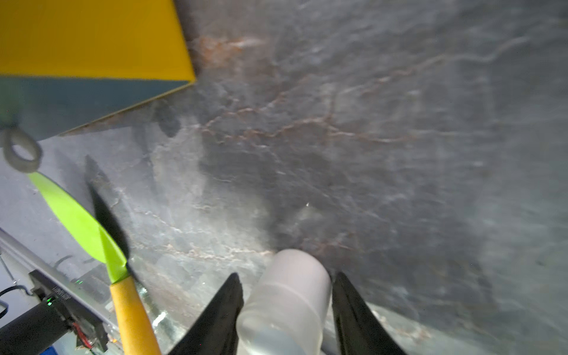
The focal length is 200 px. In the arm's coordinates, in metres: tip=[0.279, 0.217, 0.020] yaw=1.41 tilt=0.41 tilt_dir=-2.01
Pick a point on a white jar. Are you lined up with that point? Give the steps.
White jar: at (281, 319)
Spot straight below the gripper: (285, 287)
Gap right in the picture: about 0.007 m (as if seen from straight overhead; perspective puts the point's pixel left of the landing spot)
Gap up in the picture: about 0.008 m (as if seen from straight overhead; perspective puts the point's pixel below the landing spot)
Picture right, in the arm's axes = (cos(yaw), sin(yaw)) = (cos(1.41), sin(1.41)) = (0.160, 0.987)
Picture up, in the arm's axes = (-sin(yaw), cos(yaw)) = (-0.987, 0.160)
Move = gap right * picture right + gap up * picture up = 0.007 * (0.160, 0.987) + 0.008 * (-0.987, 0.160) = (-0.007, 0.008) m
Target = tip + move = (0.279, 0.217) + (-0.007, 0.008) = (0.272, 0.225) m
Distance to move = sqrt((-0.007)^2 + 0.008^2) = 0.011 m
Lined up (within 0.02 m)? 0.011 < 0.02, so yes
